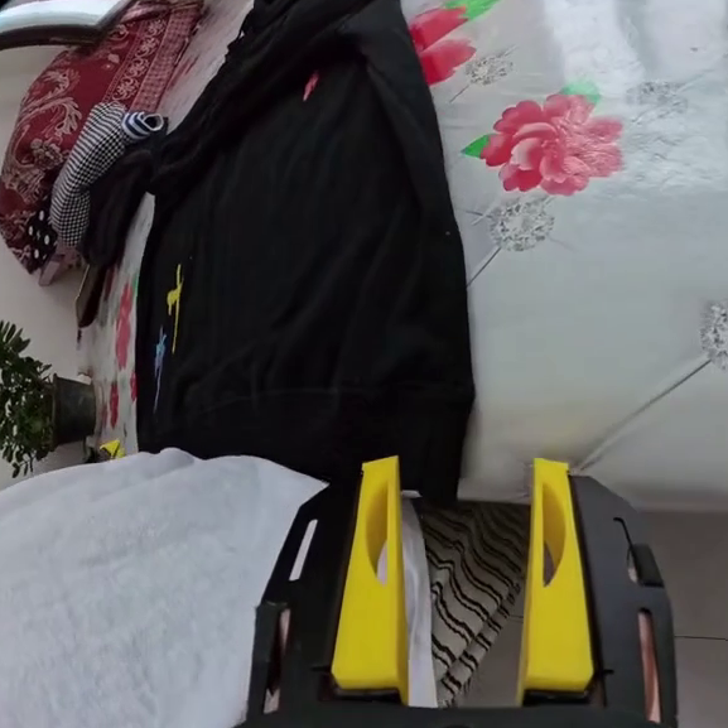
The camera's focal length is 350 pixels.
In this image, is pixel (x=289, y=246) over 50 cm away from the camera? no
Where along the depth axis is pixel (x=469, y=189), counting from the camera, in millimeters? 242 mm or so.
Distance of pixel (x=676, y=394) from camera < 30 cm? yes
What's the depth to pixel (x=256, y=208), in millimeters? Its depth is about 431 mm.
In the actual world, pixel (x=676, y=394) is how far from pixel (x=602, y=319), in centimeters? Roughly 5.9 cm.
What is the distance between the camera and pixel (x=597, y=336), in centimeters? Approximately 17.3 cm.
